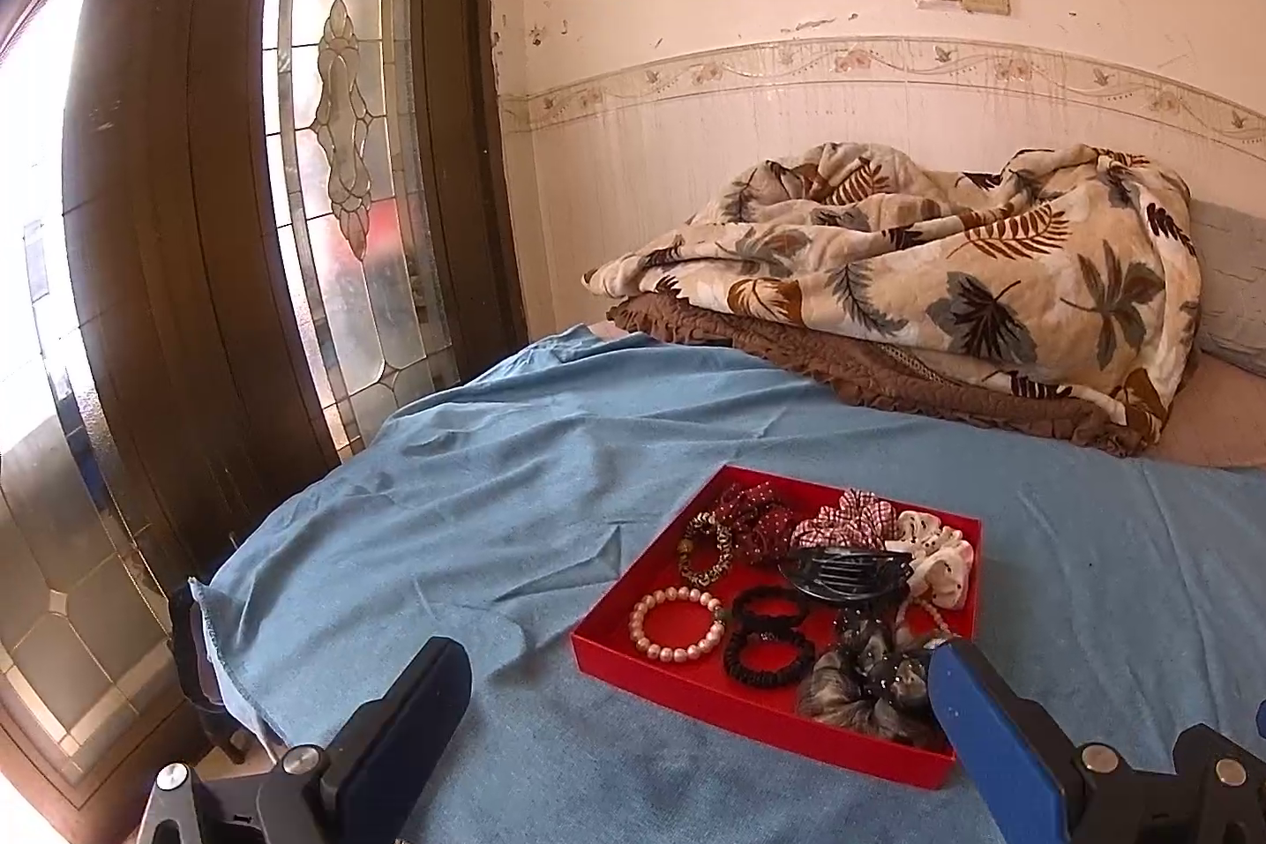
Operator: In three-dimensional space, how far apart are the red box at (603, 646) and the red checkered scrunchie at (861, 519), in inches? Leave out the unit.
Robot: 8.4
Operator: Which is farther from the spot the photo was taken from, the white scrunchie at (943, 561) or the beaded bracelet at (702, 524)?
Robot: beaded bracelet
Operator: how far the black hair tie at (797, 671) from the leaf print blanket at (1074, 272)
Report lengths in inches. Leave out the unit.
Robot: 22.4
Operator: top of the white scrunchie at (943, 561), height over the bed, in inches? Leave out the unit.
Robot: 1.7
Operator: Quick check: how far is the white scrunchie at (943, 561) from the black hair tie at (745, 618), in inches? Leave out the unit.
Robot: 5.8
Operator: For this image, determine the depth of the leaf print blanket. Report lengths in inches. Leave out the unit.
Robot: 19.8
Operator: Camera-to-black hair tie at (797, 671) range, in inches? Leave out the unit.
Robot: 12.7
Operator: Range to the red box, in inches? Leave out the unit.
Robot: 12.2
